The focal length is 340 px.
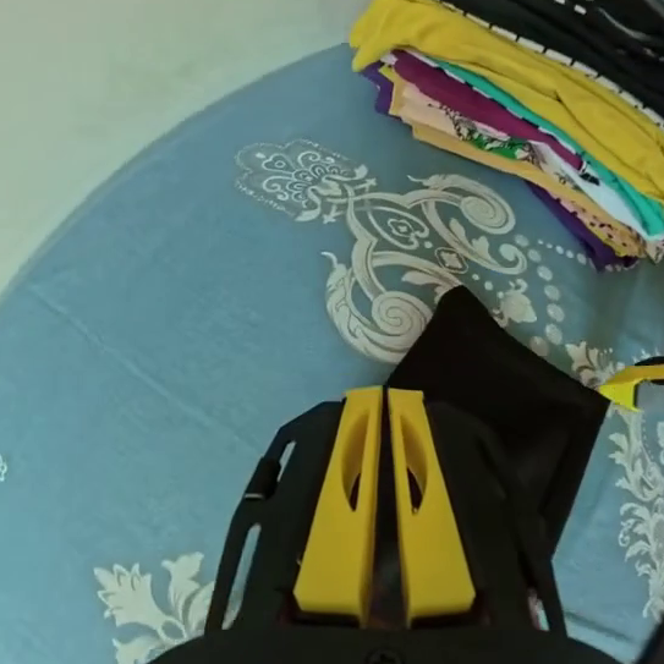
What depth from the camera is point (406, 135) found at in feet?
1.78

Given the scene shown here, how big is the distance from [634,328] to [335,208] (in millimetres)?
543

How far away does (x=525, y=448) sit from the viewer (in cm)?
36.0

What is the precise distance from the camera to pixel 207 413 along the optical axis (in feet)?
1.16

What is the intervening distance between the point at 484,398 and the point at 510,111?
1.292 ft

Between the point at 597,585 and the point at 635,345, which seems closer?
the point at 597,585

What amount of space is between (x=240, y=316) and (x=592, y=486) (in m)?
0.52

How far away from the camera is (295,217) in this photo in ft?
1.49

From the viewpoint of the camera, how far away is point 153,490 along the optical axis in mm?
317

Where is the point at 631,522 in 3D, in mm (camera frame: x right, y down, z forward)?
(448, 266, 328)

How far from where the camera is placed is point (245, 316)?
0.40 m

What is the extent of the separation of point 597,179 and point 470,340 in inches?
12.51

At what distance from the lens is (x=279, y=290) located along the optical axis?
413 millimetres

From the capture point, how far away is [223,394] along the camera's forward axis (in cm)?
36.3

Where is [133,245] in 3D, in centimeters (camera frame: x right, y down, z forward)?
(-25.9, -12.2, 41.7)

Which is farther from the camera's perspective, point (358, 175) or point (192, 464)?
point (358, 175)

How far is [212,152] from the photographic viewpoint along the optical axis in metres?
0.48

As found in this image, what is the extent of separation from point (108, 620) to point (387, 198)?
0.65 meters

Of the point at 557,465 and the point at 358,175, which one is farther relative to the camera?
the point at 358,175

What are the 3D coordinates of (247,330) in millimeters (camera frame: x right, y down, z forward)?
(-96, -3, 391)

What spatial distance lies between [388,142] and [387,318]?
0.32 meters
